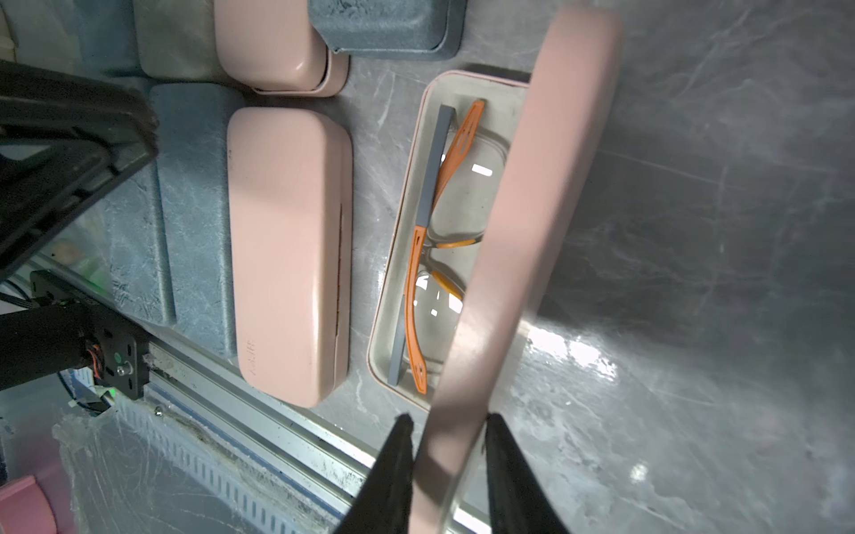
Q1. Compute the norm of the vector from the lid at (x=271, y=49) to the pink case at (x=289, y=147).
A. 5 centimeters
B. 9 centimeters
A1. A

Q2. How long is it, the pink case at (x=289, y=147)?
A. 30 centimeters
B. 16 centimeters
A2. B

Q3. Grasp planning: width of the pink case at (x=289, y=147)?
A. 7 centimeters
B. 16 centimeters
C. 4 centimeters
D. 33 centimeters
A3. A

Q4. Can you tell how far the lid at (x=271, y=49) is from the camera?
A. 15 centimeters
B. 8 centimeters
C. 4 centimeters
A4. A

